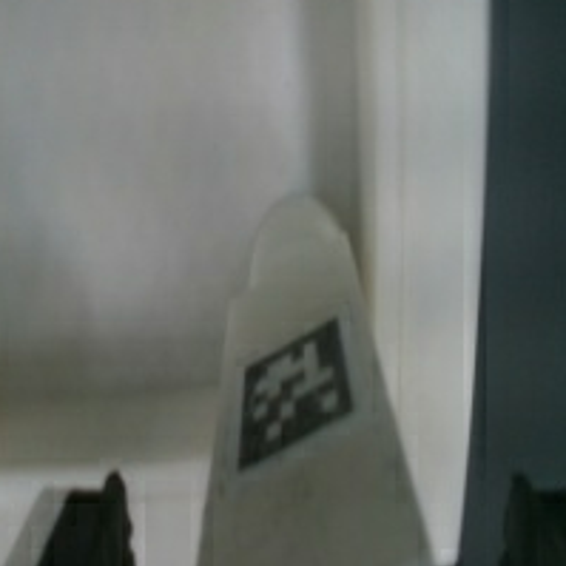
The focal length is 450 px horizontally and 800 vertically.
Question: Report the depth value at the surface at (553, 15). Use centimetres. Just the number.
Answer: 13.3

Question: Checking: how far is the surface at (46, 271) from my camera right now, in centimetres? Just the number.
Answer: 14.3

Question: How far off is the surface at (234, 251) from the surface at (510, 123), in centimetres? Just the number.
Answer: 8.9

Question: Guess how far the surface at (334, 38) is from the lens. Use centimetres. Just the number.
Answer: 13.1

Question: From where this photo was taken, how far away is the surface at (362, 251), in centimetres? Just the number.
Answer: 13.3

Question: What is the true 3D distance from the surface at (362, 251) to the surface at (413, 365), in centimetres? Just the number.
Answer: 2.4

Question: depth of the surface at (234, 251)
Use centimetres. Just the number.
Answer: 14.3

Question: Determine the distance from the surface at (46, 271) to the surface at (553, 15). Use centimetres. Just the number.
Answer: 16.1

